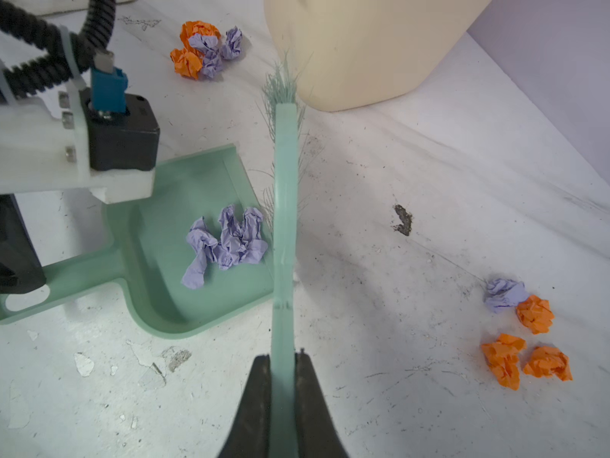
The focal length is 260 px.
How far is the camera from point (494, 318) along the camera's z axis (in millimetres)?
275

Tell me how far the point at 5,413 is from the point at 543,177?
22.24 inches

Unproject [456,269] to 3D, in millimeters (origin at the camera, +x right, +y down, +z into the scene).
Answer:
(152, 38, 282)

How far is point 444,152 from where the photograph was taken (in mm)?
324

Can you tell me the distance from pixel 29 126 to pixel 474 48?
19.96 inches

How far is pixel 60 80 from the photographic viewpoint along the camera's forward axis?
9.5 cm

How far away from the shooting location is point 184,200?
23.5 cm

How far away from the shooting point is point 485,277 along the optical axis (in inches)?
11.28

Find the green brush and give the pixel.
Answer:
[284, 199]

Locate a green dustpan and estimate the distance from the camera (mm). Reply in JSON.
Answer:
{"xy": [175, 206], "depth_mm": 232}

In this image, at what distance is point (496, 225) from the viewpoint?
1.013 feet

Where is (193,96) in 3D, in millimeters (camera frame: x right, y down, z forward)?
(-125, -138, 270)

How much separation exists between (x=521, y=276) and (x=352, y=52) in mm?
274

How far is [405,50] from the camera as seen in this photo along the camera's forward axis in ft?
0.811

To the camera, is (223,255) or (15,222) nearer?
(15,222)

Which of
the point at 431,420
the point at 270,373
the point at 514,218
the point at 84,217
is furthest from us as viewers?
the point at 514,218

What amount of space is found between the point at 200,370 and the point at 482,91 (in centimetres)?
45.7

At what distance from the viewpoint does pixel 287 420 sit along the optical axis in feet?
0.244

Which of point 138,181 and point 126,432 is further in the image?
point 126,432
